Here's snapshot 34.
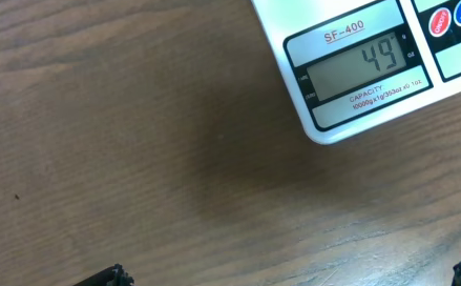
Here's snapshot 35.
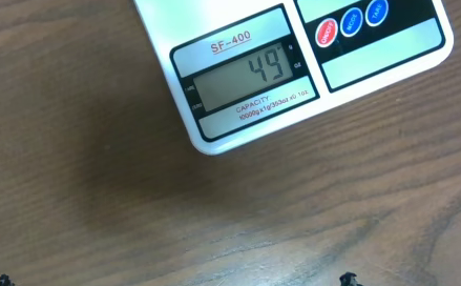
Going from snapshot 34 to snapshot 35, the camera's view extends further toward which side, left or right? right
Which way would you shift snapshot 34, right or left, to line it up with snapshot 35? left
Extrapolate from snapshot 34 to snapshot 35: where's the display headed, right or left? left
